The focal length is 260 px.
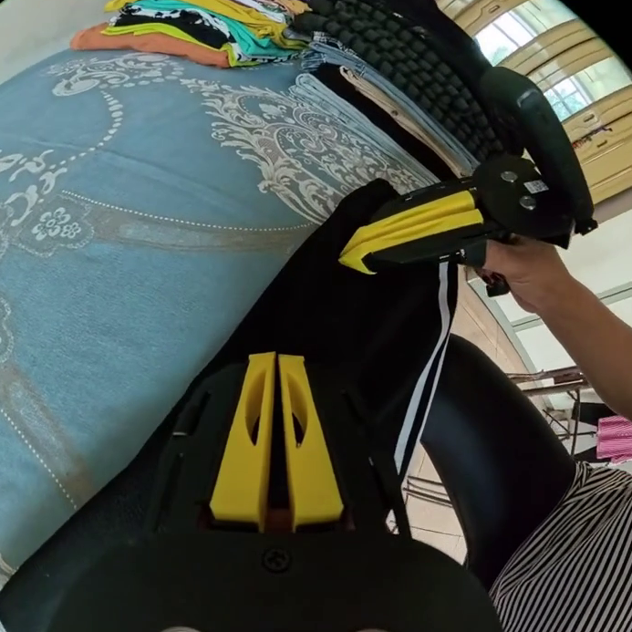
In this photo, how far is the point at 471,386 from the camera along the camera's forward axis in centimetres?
32.1

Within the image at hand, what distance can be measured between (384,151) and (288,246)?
0.407m

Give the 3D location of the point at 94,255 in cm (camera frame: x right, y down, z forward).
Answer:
(-20.4, -6.9, 18.5)

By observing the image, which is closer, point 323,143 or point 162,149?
point 162,149

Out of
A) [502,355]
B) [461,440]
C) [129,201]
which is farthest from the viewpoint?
[502,355]

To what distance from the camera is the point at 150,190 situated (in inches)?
9.24

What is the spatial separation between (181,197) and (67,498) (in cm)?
31.8

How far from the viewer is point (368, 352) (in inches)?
10.52

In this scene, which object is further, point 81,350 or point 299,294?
point 299,294

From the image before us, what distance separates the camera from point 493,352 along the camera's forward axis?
6.356 ft

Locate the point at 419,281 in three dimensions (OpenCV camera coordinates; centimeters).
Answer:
(13.8, -4.9, 33.2)

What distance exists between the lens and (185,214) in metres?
0.244

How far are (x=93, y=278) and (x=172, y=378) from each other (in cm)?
12.3

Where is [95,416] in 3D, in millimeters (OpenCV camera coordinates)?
(-176, 73, 144)

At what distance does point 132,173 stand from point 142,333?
0.661ft

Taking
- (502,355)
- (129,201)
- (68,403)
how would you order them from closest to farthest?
1. (68,403)
2. (129,201)
3. (502,355)

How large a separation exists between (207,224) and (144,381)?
172 millimetres

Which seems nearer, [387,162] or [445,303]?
[445,303]

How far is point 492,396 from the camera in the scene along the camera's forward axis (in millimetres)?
311

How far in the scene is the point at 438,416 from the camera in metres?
0.325

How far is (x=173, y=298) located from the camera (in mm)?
210

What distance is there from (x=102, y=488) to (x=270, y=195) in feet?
1.174

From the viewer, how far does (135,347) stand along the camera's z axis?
7.08 inches
